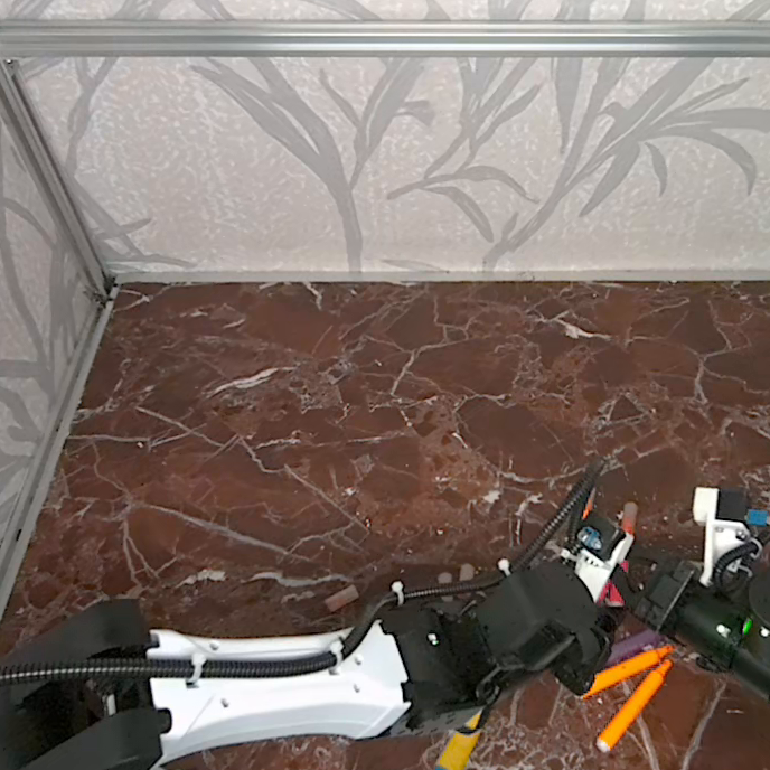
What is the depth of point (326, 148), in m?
1.11
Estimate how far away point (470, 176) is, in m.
1.15
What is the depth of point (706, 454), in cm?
104.5
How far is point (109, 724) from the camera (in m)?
0.42
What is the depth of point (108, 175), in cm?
113.4
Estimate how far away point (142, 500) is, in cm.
100.0
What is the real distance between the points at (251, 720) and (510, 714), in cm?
42.5
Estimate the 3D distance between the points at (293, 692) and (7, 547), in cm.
68.5
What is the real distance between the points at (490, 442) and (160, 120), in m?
0.60
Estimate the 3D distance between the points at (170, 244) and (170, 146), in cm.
18.5
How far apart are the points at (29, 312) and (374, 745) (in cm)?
71.8
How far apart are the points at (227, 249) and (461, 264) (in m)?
0.35
